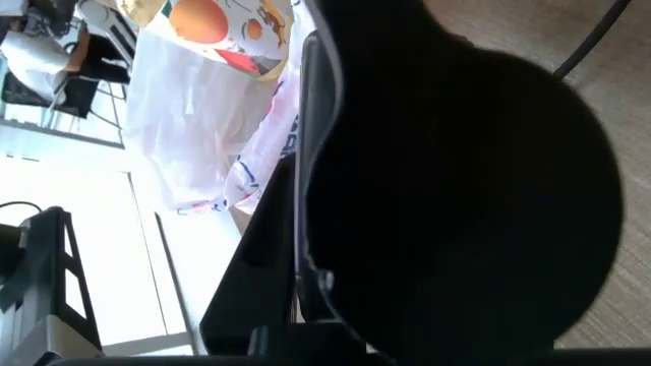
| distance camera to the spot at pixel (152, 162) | 31.7cm |
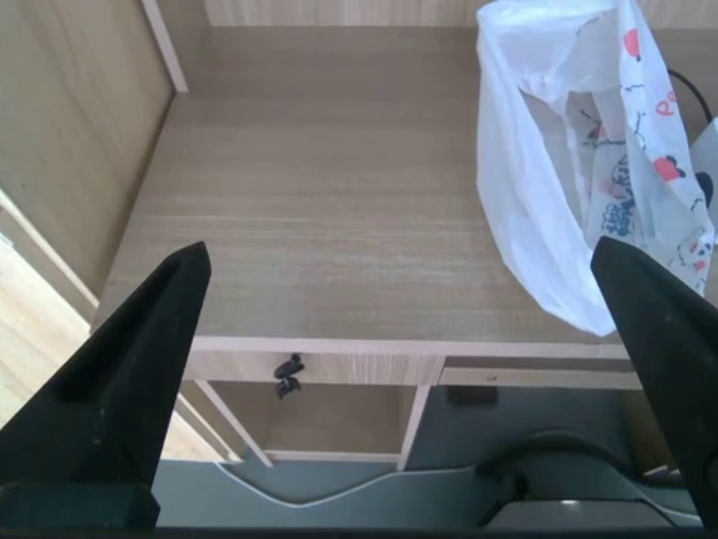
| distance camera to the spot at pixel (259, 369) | 49.6cm |
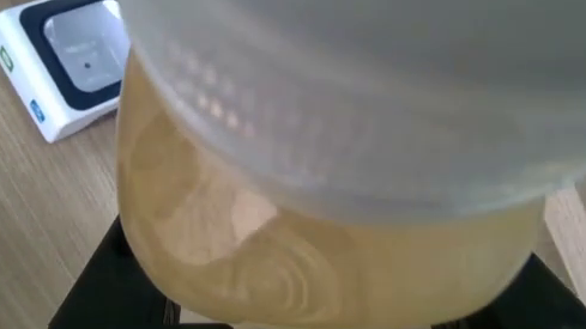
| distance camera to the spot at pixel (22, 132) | 29.0cm |
